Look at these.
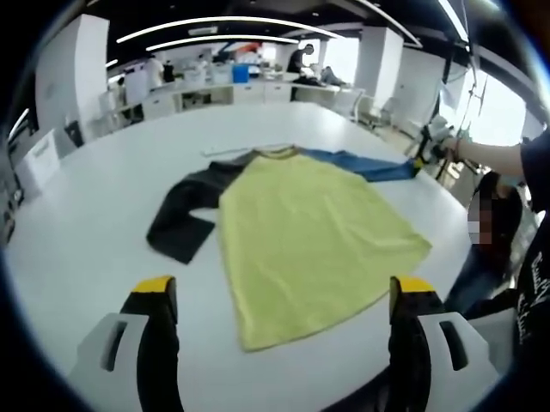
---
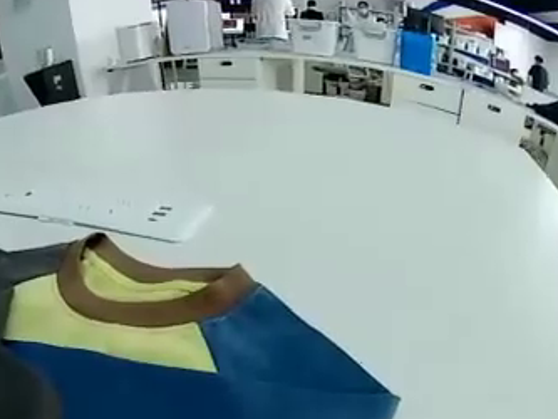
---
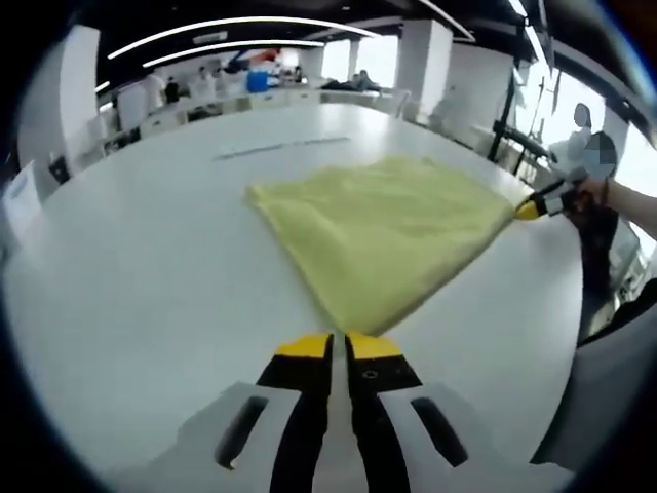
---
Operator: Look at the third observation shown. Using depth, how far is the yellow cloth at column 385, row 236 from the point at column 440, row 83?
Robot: approx. 4.682 meters
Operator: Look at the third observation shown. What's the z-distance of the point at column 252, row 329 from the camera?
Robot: approx. 0.127 meters
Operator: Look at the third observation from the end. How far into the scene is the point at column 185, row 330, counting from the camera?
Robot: approx. 0.155 meters
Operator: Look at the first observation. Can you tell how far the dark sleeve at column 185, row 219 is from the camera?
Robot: approx. 0.282 meters
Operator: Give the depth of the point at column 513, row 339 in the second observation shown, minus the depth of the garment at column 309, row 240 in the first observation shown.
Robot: -0.088 meters
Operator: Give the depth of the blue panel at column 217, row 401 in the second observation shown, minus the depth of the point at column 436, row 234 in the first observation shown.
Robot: -0.165 meters
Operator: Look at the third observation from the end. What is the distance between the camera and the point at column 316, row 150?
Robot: approx. 0.516 meters
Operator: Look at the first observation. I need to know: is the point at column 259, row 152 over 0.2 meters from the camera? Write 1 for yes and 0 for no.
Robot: 1
